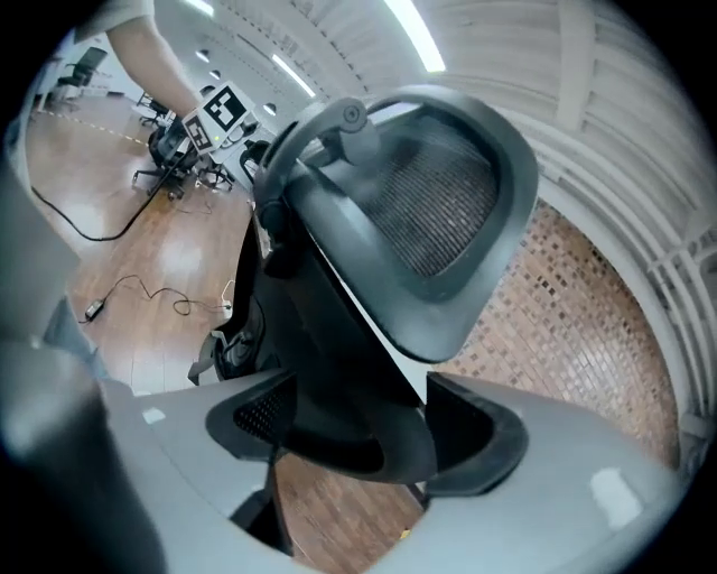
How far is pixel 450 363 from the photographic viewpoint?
1031mm

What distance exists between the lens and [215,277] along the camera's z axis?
3.634ft

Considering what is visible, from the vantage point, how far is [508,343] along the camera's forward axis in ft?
2.82

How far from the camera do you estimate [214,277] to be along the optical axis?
1.10 meters

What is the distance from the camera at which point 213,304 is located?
961mm

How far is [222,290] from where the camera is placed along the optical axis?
1.07m
